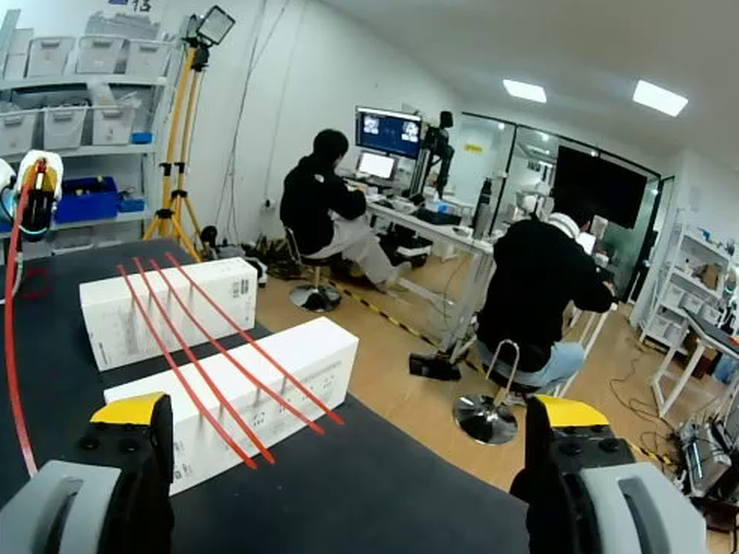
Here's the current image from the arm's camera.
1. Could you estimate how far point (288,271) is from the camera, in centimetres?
256.4 cm
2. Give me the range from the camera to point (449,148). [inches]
122.8 in
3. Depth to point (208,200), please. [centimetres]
240.4 cm
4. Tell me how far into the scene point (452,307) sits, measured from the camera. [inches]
92.1 in
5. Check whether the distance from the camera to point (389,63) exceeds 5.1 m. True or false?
False
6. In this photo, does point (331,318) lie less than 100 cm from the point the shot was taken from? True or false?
False
